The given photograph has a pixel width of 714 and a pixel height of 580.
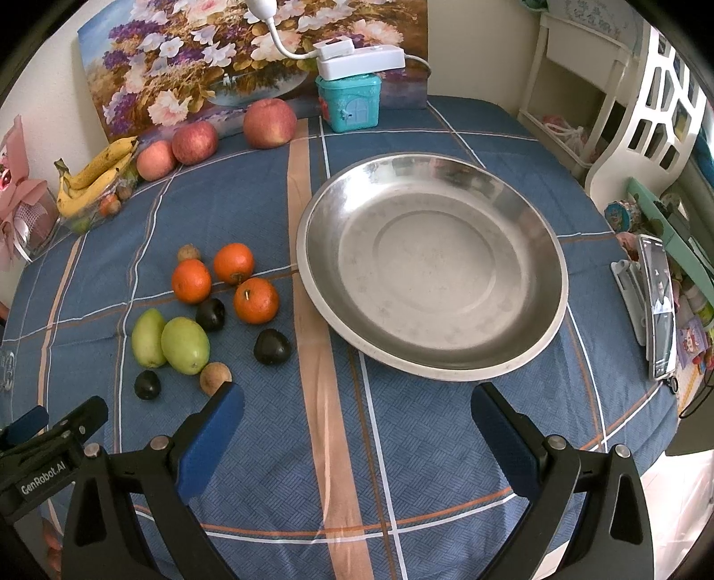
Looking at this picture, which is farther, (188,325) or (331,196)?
(331,196)

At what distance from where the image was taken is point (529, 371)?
18.3 cm

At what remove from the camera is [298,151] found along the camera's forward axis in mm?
312

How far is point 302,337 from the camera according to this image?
205 millimetres

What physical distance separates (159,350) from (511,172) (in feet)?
1.459

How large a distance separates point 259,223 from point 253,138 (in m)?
0.159

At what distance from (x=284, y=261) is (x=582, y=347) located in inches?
11.31

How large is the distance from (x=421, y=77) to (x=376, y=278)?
0.385 metres

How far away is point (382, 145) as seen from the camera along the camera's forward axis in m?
0.314

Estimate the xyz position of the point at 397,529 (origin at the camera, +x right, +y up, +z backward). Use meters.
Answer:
(0.028, -0.150, -0.138)

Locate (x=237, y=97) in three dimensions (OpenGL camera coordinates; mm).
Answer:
(-190, 337, -316)

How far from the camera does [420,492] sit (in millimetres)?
151

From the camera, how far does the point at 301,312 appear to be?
0.215 metres

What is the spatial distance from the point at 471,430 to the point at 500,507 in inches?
2.64

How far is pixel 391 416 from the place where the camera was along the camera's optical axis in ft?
0.582

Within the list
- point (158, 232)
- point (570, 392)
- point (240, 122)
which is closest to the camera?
point (570, 392)

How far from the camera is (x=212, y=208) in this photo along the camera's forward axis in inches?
10.82

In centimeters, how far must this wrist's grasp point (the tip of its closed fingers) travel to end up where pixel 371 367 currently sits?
6.6

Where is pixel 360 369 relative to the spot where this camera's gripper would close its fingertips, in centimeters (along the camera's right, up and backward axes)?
(0.2, -0.8, -6.4)

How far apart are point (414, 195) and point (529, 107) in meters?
0.470

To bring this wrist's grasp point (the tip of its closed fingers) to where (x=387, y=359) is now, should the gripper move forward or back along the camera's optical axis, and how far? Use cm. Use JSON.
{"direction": "forward", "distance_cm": 3.4}

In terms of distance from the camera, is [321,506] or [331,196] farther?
[331,196]

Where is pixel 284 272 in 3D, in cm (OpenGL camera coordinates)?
(-6.2, 2.9, -23.1)

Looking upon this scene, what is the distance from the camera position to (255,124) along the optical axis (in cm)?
28.9

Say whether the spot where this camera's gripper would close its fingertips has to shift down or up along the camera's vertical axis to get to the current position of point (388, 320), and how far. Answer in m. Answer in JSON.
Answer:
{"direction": "up", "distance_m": 0.026}

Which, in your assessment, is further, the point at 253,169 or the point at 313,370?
the point at 253,169

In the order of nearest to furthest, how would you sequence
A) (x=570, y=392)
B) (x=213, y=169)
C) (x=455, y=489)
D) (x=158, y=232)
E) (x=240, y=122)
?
(x=455, y=489) < (x=570, y=392) < (x=158, y=232) < (x=213, y=169) < (x=240, y=122)
